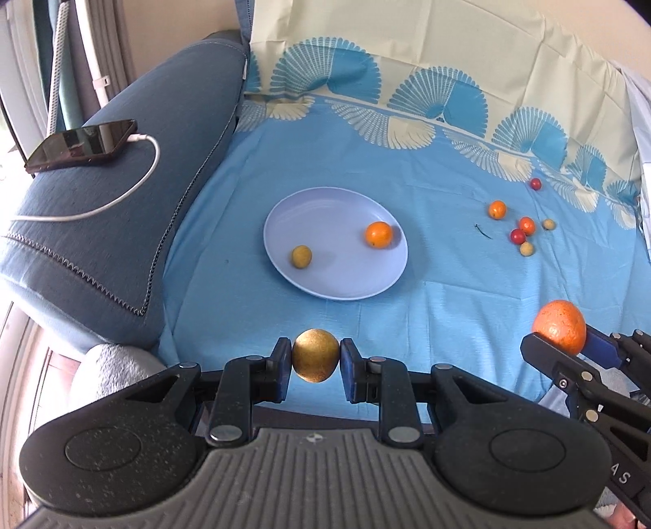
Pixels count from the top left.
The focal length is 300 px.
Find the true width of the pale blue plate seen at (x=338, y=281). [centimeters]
20 centimeters.
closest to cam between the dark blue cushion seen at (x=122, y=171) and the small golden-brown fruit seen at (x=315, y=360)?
The small golden-brown fruit.
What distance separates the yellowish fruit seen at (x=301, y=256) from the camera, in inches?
15 inches.
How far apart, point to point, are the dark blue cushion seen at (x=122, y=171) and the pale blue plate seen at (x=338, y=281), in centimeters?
30 centimeters.
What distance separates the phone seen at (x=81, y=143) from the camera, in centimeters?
26 centimeters.
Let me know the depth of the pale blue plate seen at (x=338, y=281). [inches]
15 inches.
